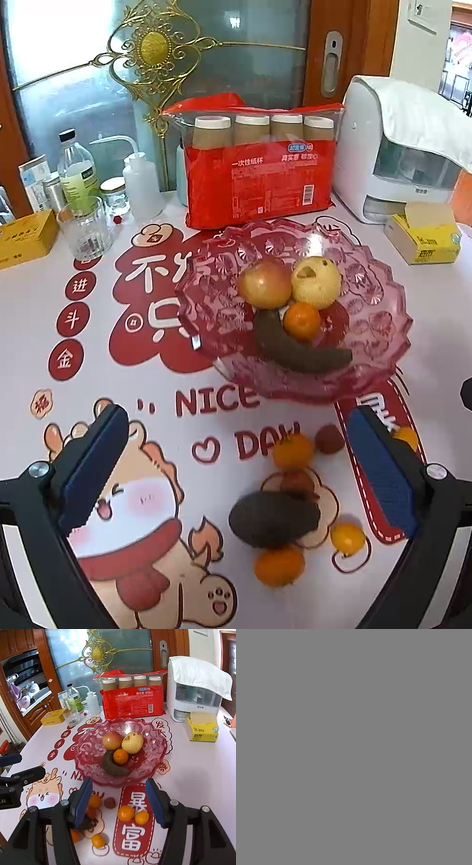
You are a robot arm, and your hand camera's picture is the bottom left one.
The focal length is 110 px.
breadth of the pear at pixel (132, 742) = 6.2 centimeters.
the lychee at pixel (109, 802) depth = 26.3 centimeters.
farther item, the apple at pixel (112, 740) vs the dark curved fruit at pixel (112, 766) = The apple.
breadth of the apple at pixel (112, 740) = 6.4 centimeters.
